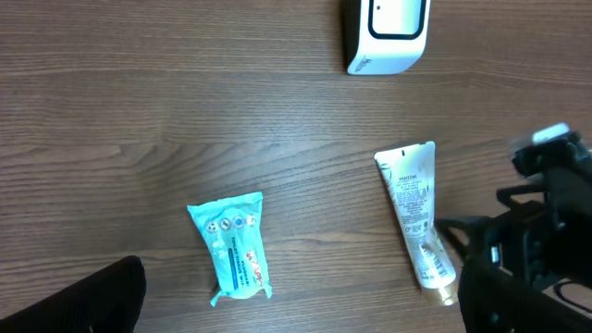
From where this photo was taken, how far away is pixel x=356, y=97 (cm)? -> 41.2 cm
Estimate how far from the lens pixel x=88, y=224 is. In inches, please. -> 13.3 in
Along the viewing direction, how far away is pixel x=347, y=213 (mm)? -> 403 mm
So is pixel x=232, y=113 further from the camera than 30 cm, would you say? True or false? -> True
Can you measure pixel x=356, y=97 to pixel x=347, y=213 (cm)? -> 15.8 cm
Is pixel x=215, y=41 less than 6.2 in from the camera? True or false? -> False
